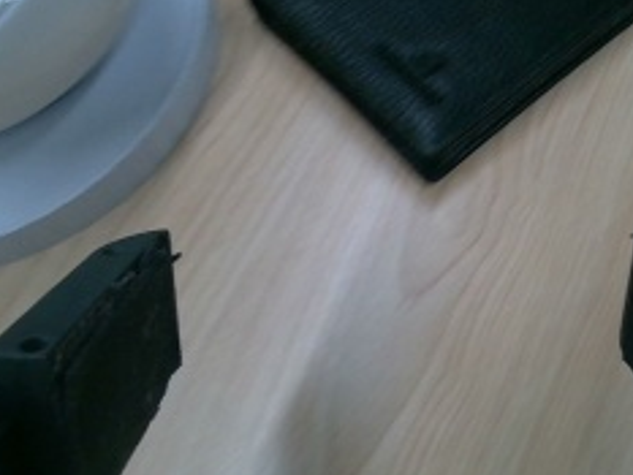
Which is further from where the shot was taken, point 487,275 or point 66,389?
point 487,275

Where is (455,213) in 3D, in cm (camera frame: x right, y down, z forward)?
(4.2, -0.7, 17.5)

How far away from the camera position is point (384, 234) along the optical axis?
6.89 inches

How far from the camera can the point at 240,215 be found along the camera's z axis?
18.3 cm

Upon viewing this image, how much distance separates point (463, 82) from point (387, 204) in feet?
0.141

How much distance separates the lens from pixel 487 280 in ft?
0.546

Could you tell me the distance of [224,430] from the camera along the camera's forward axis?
0.160 meters

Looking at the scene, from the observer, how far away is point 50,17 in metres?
0.138

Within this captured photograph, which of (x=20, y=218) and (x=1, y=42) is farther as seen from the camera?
(x=20, y=218)

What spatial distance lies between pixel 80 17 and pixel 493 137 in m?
0.122

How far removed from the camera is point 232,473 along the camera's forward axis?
0.509 ft

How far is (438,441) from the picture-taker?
0.500ft

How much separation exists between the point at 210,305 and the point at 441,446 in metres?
0.075

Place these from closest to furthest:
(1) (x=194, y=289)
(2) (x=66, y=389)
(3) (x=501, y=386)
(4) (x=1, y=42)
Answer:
(2) (x=66, y=389)
(4) (x=1, y=42)
(3) (x=501, y=386)
(1) (x=194, y=289)

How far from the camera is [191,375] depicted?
16.6cm

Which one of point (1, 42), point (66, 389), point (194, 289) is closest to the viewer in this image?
point (66, 389)

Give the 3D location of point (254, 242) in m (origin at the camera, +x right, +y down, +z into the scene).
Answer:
(-0.019, 0.002, 0.179)

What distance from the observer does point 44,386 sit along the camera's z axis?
0.066 metres

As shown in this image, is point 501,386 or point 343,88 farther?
point 343,88

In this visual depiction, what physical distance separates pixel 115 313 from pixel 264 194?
10.8cm

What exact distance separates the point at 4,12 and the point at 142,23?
2.88 inches

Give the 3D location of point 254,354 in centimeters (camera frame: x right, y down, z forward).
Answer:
(-1.7, 3.3, 16.6)

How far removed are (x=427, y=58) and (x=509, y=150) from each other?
0.125 feet
